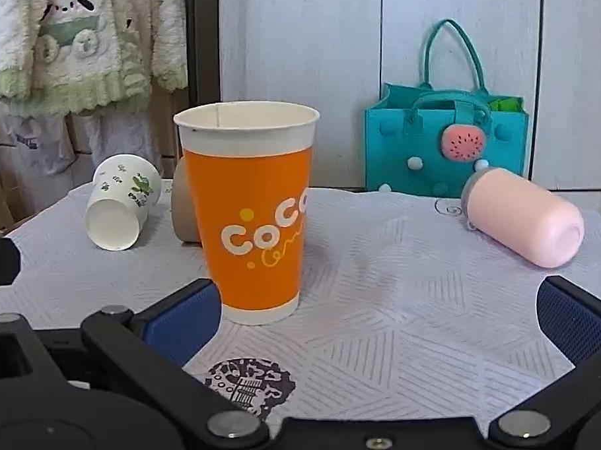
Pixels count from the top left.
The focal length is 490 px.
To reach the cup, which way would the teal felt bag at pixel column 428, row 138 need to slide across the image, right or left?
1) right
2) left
2) left
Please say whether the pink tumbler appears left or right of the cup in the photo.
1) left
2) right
2) right
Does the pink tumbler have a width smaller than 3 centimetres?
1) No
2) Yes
1) No
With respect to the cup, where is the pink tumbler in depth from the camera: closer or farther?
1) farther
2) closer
1) farther
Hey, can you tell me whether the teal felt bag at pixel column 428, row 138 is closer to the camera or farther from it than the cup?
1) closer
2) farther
2) farther
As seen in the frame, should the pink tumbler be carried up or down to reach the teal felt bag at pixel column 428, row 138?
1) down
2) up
2) up
